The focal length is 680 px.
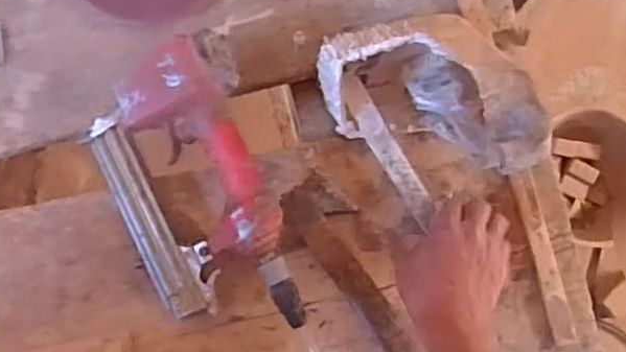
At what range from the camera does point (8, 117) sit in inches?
26.97

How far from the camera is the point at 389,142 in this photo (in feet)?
2.235

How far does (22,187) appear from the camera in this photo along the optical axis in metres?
1.392

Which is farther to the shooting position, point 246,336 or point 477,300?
point 246,336

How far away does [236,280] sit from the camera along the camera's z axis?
674mm

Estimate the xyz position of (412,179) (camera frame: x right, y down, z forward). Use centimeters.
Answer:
(9.8, 0.3, 67.4)

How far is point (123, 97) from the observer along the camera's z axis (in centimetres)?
63.5

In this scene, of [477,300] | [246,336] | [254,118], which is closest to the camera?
[477,300]

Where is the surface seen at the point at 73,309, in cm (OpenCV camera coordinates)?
(-22.9, 12.8, 65.9)

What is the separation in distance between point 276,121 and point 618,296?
876 millimetres

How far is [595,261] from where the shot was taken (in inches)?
57.45

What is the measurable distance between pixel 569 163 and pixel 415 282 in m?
0.917

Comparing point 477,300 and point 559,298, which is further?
point 559,298

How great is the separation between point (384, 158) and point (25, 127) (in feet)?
1.175

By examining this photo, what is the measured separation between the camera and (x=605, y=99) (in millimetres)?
1500

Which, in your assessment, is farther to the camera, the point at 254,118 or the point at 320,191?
the point at 254,118

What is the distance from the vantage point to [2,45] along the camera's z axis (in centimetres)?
69.6

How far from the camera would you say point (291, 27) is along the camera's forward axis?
0.707 m

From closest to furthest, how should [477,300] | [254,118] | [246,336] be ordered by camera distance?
[477,300]
[246,336]
[254,118]

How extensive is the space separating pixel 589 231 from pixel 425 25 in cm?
96.2

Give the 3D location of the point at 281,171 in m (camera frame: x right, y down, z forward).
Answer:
(-0.032, -0.004, 0.689)

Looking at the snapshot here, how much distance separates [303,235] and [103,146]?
0.693 feet
